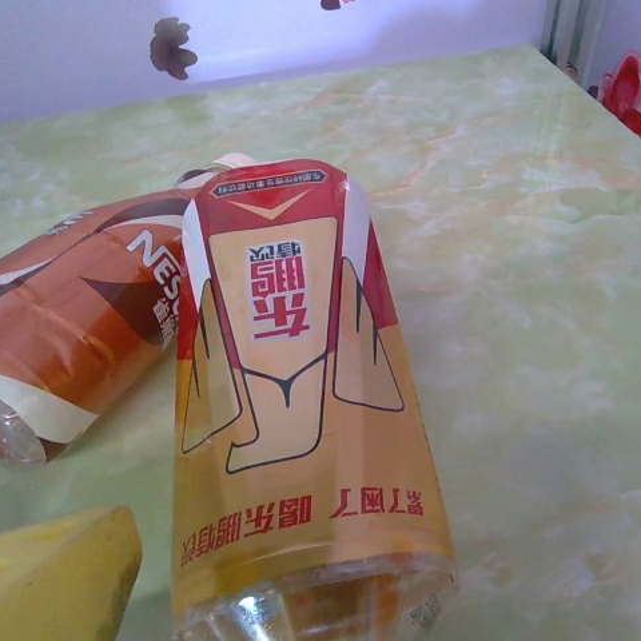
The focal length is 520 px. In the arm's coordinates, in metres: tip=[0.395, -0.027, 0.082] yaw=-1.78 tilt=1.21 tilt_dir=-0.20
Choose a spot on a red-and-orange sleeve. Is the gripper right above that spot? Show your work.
Red-and-orange sleeve: at (302, 401)
Going straight down, the gripper lands at: (397, 549)
Error right in the picture ≈ -0.020 m
Error up in the picture ≈ 0.031 m
Picture right, in the arm's axes = (cos(yaw), sin(yaw)) = (cos(-1.78), sin(-1.78)) = (-0.208, -0.978)
Picture up, in the arm's axes = (-sin(yaw), cos(yaw)) = (0.978, -0.208)
Move = error right × picture right + error up × picture up = -0.020 × (-0.208, -0.978) + 0.031 × (0.978, -0.208) = (0.034, 0.013) m
Target = tip + move = (0.395, -0.027) + (0.034, 0.013) = (0.429, -0.014) m
Distance to move = √(0.034² + 0.013²) = 0.036 m
Lined up (within 0.02 m)? 0.036 ≥ 0.02, so no
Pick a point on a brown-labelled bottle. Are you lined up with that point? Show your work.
Brown-labelled bottle: at (75, 321)
Going straight down, the gripper lands at: (397, 549)
Error right in the picture ≈ -0.095 m
Error up in the picture ≈ 0.071 m
Picture right, in the arm's axes = (cos(yaw), sin(yaw)) = (cos(-1.78), sin(-1.78)) = (-0.208, -0.978)
Picture up, in the arm's axes = (-sin(yaw), cos(yaw)) = (0.978, -0.208)
Move = error right × picture right + error up × picture up = -0.095 × (-0.208, -0.978) + 0.071 × (0.978, -0.208) = (0.089, 0.078) m
Target = tip + move = (0.395, -0.027) + (0.089, 0.078) = (0.484, 0.051) m
Distance to move = √(0.089² + 0.078²) = 0.118 m
Lined up (within 0.02 m)? 0.118 ≥ 0.02, so no
